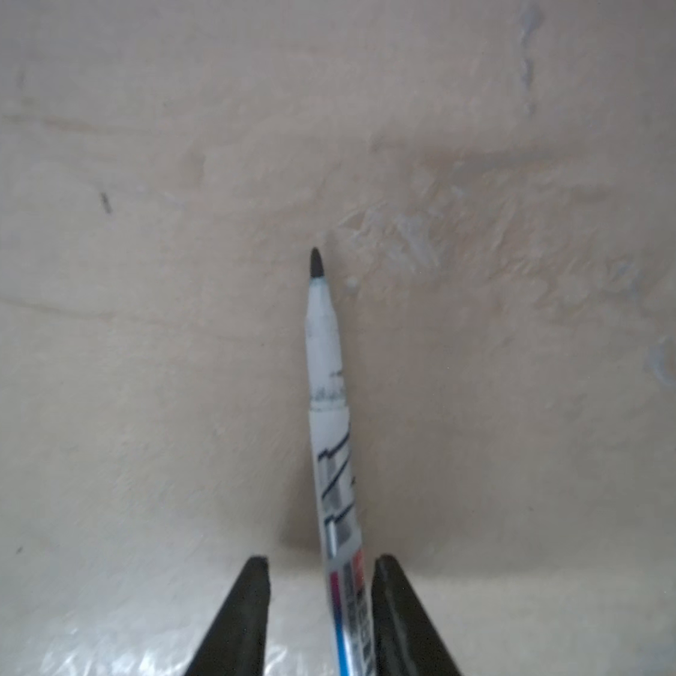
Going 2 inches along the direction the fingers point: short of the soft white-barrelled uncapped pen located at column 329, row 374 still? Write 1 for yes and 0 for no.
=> 0
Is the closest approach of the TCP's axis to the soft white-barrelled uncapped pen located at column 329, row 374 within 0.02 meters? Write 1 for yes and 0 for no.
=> 0
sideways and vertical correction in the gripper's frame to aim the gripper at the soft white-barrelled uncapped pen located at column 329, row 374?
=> right: 0.1 inches, up: 1.5 inches
